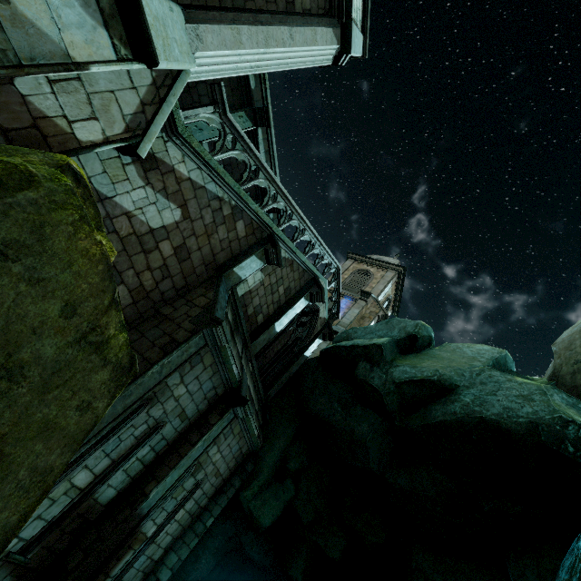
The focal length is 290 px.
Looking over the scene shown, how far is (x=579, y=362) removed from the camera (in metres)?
7.43

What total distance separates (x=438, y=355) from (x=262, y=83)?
11233mm

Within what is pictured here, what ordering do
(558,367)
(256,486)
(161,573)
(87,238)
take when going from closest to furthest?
(87,238) < (558,367) < (161,573) < (256,486)

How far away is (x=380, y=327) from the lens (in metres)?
11.9

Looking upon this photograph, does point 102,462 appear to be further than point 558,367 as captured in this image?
No

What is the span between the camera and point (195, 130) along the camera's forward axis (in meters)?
8.84

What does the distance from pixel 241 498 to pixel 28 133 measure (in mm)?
11612

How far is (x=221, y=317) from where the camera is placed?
7.21 meters

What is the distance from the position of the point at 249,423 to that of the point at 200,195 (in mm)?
7499

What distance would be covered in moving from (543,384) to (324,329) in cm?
875

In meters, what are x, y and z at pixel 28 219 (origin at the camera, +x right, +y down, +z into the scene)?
(-1.67, -0.45, 1.85)

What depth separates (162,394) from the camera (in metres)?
6.75

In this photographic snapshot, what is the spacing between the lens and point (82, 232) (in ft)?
7.30

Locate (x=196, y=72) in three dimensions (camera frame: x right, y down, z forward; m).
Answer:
(-1.75, -4.06, 5.40)

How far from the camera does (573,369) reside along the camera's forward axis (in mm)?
7496

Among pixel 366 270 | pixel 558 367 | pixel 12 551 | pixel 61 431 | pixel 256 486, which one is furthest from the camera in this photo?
pixel 366 270

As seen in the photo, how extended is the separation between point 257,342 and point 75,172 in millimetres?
8144

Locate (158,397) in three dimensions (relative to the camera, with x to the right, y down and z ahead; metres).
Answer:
(-3.05, 2.46, 6.70)

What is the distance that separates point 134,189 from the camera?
585 centimetres

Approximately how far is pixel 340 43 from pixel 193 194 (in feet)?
19.1

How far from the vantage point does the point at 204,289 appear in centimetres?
754

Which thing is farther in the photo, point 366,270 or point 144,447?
point 366,270

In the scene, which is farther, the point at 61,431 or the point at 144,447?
the point at 144,447
